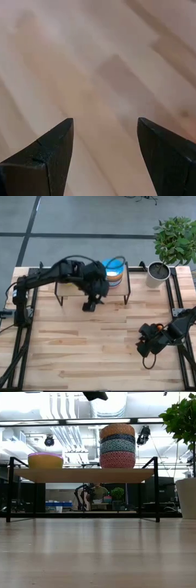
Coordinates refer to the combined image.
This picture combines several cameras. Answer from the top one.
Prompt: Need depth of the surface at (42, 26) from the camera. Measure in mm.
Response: 230 mm.

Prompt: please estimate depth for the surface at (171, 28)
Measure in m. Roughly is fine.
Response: 0.18 m.

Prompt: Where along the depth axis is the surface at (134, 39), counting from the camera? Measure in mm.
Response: 193 mm.

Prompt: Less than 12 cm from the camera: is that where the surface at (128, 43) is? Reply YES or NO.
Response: NO.

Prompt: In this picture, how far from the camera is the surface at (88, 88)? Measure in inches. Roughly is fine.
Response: 8 in.

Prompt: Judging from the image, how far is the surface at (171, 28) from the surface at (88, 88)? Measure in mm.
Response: 107 mm.

